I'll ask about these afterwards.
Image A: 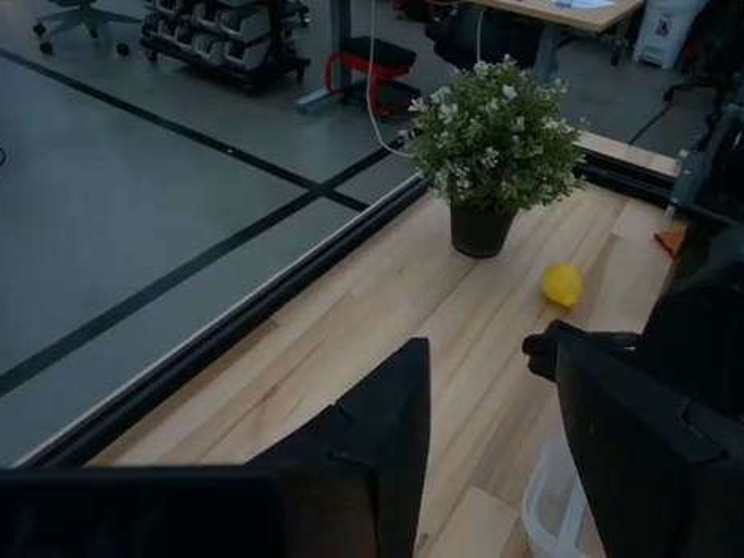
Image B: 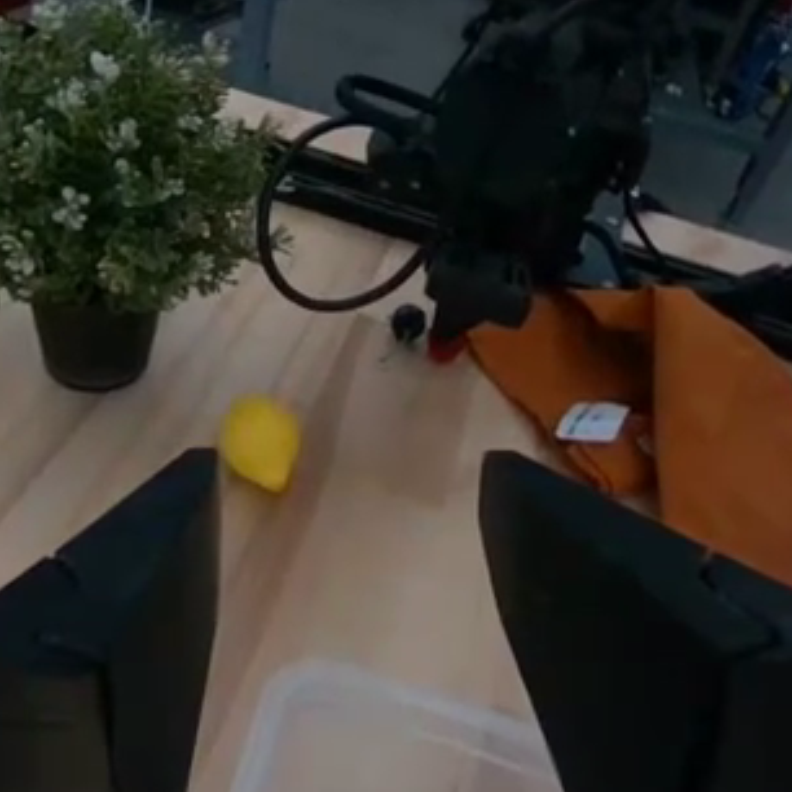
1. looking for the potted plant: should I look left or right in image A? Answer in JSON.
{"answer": "right"}
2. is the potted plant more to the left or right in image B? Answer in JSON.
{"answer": "left"}
